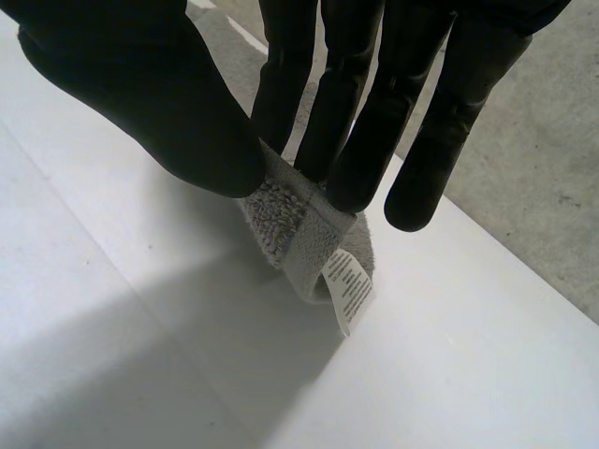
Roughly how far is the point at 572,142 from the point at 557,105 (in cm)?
5.6

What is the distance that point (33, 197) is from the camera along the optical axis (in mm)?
282

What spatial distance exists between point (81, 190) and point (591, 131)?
61.5 centimetres

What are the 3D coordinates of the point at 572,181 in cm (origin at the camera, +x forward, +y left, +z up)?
(51.8, -39.2, 5.6)

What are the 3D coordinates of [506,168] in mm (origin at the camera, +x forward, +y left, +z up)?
(557, -320, 80)

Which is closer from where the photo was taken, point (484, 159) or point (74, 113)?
point (74, 113)

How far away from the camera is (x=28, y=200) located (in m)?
0.28

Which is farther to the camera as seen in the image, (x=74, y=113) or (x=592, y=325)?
(x=592, y=325)

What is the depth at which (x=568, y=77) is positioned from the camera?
0.49m

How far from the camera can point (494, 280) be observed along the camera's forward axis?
45.8 cm

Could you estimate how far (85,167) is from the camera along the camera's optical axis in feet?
1.05

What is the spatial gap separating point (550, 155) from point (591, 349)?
26.3 cm

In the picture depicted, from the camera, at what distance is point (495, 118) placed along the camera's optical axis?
0.55 metres

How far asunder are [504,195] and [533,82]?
0.542ft

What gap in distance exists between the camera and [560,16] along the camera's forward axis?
1.596ft

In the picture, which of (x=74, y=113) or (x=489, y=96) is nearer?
(x=74, y=113)

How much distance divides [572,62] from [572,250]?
263 millimetres

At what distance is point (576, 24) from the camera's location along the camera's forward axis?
480mm

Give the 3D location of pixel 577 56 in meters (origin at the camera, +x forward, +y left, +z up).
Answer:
(0.486, -0.374, 0.220)

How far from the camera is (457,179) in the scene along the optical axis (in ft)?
1.96

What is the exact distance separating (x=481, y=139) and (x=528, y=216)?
0.14 metres
